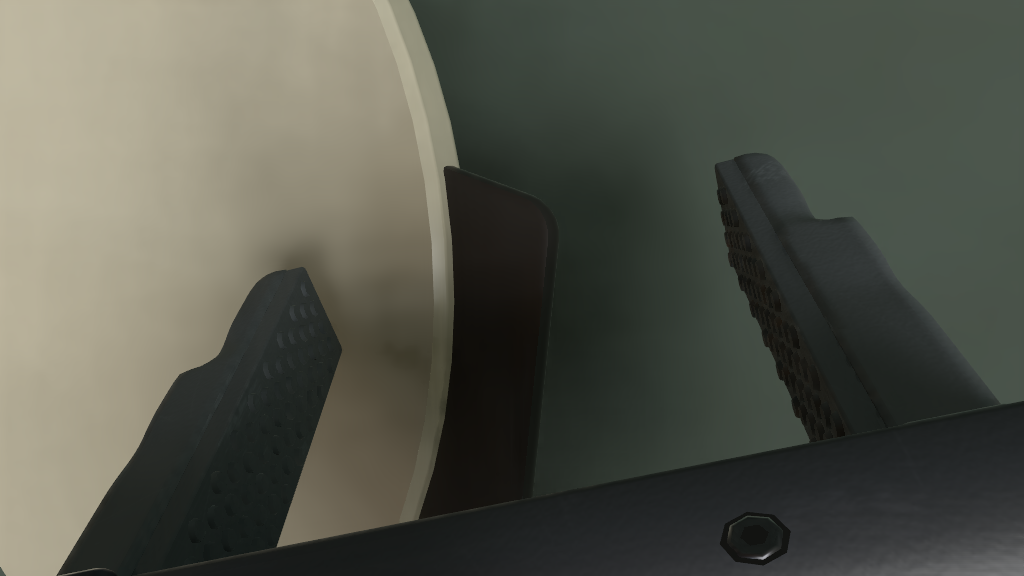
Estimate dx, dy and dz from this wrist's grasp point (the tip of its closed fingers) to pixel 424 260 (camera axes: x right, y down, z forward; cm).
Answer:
(-1.8, -0.1, 1.1)

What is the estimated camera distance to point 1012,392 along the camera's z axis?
0.526ft

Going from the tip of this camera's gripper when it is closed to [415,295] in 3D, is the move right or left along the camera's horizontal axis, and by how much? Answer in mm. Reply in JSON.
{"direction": "left", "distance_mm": 20}

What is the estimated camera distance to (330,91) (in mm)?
177

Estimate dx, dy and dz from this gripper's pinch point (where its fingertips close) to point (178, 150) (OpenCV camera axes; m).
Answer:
(-0.083, -0.029, 0.051)

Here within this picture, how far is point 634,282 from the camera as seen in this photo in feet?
0.689

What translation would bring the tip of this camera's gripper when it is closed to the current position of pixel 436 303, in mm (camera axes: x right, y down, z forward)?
(-16, 8, 11)

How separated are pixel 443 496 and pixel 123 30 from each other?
0.473ft

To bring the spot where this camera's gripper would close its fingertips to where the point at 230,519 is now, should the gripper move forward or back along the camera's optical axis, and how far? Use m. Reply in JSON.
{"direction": "back", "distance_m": 0.044}

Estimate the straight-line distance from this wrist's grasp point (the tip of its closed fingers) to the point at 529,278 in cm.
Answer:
0.5

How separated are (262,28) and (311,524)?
113 millimetres

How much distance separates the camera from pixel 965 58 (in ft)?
0.594

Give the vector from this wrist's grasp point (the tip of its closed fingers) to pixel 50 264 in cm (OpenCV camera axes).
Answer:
(-13.6, -0.2, 9.0)

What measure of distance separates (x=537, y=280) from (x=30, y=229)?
6.89 inches

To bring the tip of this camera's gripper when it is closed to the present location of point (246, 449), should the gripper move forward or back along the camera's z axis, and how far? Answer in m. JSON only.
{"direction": "back", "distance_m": 0.036}

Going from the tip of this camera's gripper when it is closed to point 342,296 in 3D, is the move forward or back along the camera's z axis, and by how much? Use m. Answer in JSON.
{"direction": "forward", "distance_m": 0.025}

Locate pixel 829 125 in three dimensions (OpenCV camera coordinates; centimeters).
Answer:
(7.3, -3.7, 19.4)

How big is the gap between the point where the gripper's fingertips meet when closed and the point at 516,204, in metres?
0.011

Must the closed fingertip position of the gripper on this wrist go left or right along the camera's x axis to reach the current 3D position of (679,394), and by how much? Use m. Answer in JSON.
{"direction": "right", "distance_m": 0.038}

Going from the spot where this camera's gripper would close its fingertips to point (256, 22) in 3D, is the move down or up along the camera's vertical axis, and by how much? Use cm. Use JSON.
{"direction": "up", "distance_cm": 5.4}
